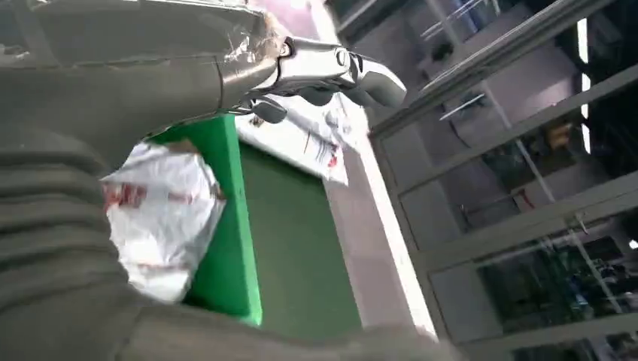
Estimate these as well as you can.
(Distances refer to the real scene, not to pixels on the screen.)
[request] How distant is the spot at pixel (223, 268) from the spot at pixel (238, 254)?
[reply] 2.2 centimetres
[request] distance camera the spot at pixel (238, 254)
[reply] 32.7 centimetres
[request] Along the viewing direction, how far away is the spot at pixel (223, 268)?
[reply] 33.0 centimetres
